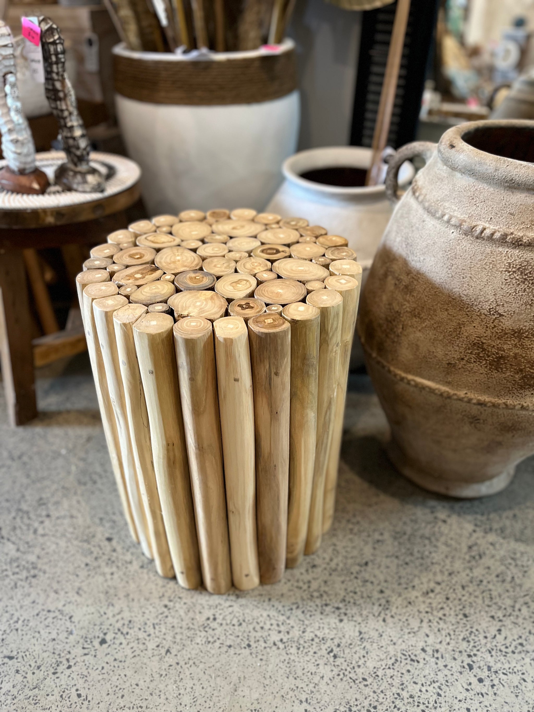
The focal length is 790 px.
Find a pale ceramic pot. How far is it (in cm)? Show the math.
Pixel: (206, 129)
Endpoints: (117, 108), (294, 149)
Size in the image = √((294 - 117)² + (149 - 108)²) = 182 px
True size ≈ 38.4 cm
Depth = focal length · true size / size in the image = 790 · 38.4 / 182 = 166.7 cm
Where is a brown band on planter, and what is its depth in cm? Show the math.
Pixel: (206, 79)
Endpoints: (115, 80), (295, 78)
Size in the image = √((295 - 115)² + (80 - 78)²) = 180 px
True size ≈ 36.6 cm
Depth = focal length · true size / size in the image = 790 · 36.6 / 180 = 160.6 cm
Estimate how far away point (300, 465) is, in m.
1.147
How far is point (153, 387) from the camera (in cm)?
104.5
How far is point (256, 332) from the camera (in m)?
1.012
